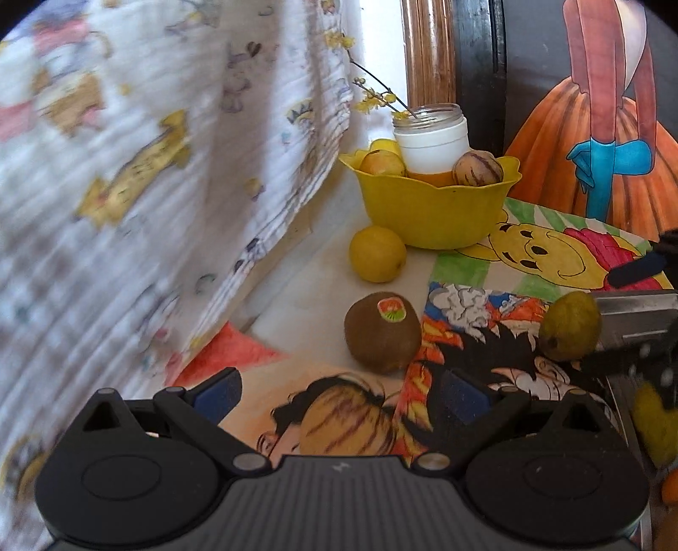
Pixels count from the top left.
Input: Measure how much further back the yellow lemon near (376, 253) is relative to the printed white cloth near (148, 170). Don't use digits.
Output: Eighteen centimetres
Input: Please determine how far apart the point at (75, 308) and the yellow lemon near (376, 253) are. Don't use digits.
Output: Twenty-five centimetres
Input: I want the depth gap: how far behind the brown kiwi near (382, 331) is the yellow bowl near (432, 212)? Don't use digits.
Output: Nine centimetres
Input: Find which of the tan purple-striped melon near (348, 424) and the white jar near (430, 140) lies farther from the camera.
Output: The white jar
